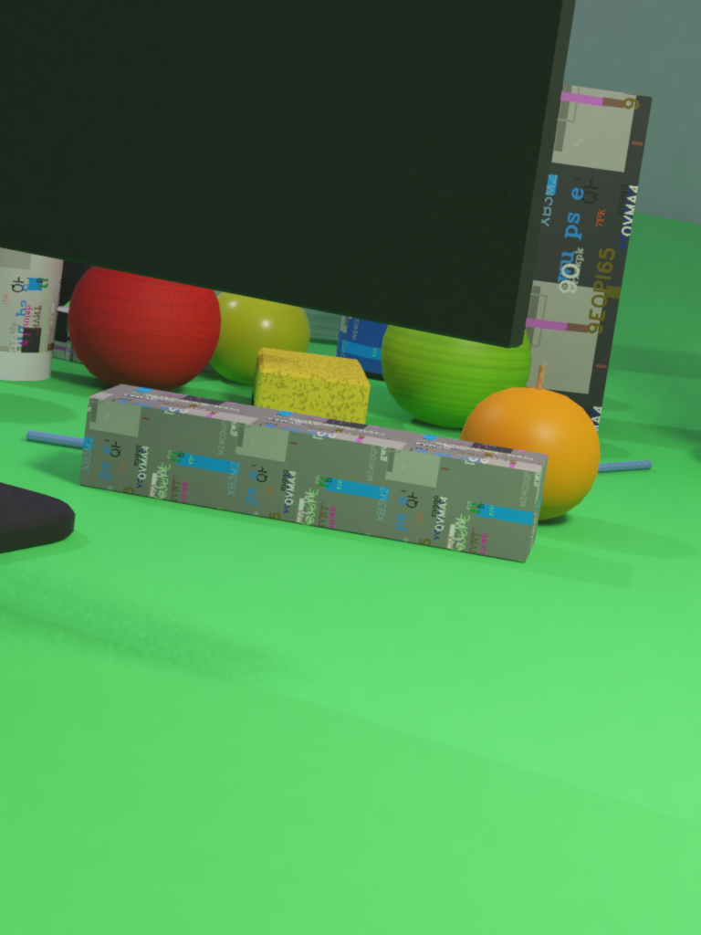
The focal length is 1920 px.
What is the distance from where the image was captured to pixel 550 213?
1082mm

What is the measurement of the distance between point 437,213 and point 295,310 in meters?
0.58

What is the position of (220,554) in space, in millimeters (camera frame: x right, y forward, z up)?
(-47, 689, -31)

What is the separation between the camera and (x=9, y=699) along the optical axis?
19.62 inches

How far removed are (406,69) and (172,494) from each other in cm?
28.9

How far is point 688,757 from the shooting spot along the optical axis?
0.53 metres

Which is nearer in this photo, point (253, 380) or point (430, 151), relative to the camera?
point (430, 151)

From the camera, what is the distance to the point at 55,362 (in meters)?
1.09

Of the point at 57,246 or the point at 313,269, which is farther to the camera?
the point at 57,246

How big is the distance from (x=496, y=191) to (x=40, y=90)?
15.5cm

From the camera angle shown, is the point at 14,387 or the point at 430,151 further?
the point at 14,387

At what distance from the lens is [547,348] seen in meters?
1.10

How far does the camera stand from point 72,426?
2.948ft

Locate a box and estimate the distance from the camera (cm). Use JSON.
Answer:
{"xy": [314, 471], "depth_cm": 75.2}

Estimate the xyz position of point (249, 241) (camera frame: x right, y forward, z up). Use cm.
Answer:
(-2.9, 54.4, 6.4)

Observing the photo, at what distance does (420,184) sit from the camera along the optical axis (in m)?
0.52

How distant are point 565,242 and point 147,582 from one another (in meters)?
0.52

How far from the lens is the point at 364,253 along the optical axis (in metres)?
0.53
